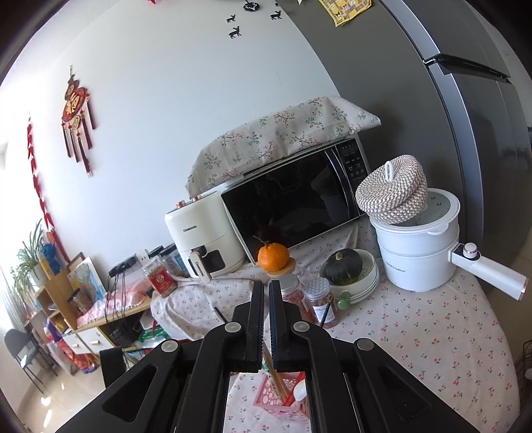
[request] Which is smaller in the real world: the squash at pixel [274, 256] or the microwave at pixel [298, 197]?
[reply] squash
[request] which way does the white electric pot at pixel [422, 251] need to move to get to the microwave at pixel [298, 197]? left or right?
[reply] left
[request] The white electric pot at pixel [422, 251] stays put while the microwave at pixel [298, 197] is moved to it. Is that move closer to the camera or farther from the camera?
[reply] closer
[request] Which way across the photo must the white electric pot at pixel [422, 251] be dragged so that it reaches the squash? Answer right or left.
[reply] left
